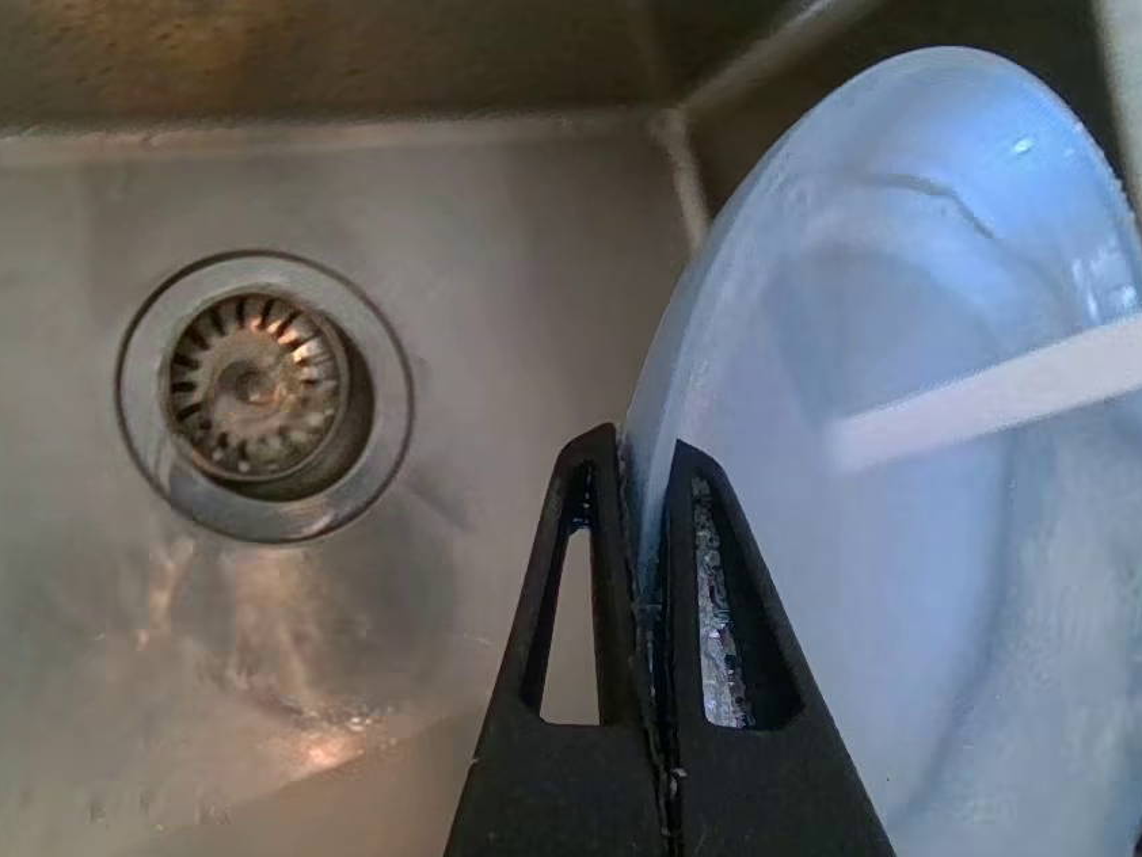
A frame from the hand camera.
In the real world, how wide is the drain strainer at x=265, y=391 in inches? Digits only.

4.5

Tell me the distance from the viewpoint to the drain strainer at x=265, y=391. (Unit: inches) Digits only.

13.8

